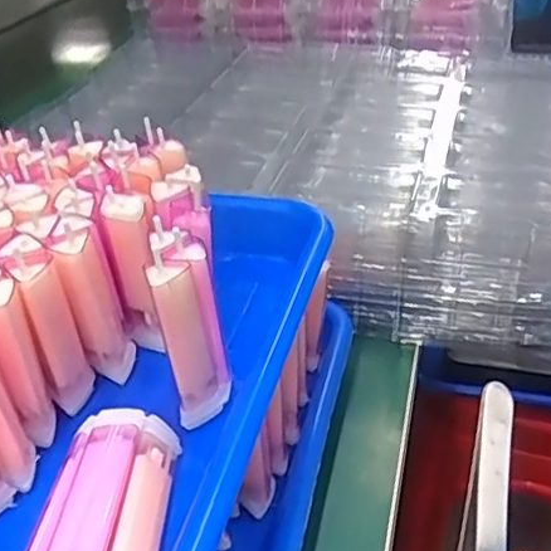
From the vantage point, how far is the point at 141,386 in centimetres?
30.8

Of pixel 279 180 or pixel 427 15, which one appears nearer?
pixel 279 180

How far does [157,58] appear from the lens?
68.8 centimetres

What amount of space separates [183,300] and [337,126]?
0.341m

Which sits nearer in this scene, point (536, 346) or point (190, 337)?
point (190, 337)

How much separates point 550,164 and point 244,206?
231mm

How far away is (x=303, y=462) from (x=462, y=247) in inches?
5.97

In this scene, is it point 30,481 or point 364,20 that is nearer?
point 30,481

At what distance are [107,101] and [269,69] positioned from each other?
15.6 centimetres

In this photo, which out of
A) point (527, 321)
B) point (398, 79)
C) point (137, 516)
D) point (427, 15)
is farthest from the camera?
point (427, 15)

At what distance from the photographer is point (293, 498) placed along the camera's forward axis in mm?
327

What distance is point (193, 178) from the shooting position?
1.012 ft

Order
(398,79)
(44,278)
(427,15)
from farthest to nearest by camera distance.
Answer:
(427,15), (398,79), (44,278)

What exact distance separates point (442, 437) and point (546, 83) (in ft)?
1.313

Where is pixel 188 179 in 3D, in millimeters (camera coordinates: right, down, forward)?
(-37, -41, 308)

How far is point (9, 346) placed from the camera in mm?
249

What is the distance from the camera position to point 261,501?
32.9cm

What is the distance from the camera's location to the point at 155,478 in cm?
24.6

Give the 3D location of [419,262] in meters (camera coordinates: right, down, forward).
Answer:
(0.082, -0.008, 0.405)

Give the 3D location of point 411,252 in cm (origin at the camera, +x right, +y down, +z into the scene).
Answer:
(7.8, -1.3, 40.9)

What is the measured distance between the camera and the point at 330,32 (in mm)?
774

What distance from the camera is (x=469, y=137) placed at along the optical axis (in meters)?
0.514

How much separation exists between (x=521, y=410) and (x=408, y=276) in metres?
0.403
